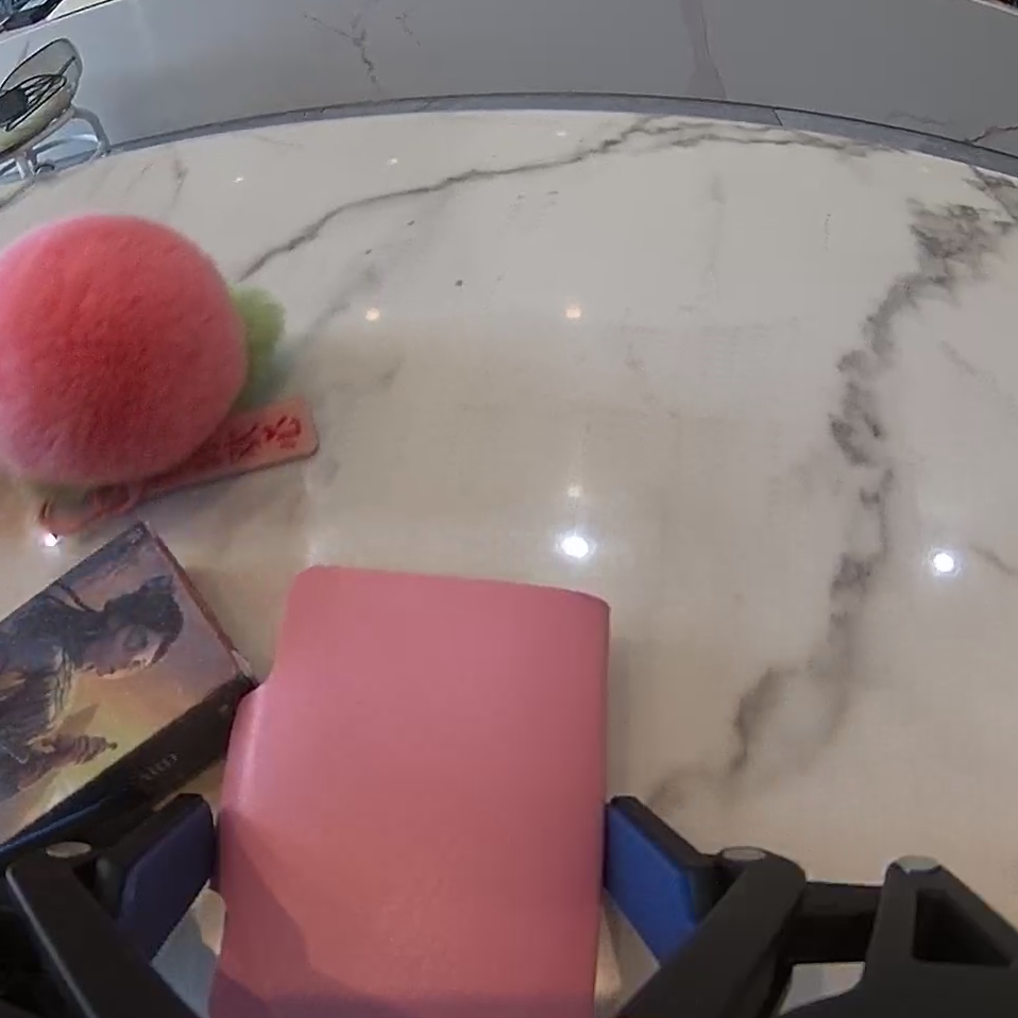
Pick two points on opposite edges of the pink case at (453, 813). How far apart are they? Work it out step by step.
Physical span ≈ 6.4 cm
Edges: (223, 801), (602, 822)
Span in pixels = √((602 - 223)² + (822 - 801)²) = 380 px
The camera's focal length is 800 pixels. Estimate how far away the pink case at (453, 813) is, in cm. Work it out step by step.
Distance = focal length × physical span / span in pixels = 800 × 6.4 / 380 = 13.5 cm
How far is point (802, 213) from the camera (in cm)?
25.9
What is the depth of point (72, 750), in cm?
15.9
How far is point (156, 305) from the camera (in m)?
0.177
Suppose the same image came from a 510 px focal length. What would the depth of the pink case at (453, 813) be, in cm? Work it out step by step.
Distance = focal length × physical span / span in pixels = 510 × 6.4 / 380 = 8.6 cm
